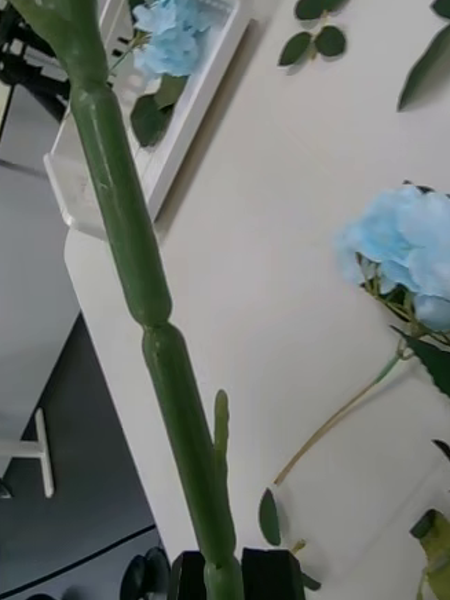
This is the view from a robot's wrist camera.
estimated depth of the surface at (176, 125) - 76 cm
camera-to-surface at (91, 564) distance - 239 cm
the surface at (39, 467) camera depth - 318 cm
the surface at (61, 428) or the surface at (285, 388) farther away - the surface at (61, 428)
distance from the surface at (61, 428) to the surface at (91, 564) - 84 cm
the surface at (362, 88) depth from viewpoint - 49 cm
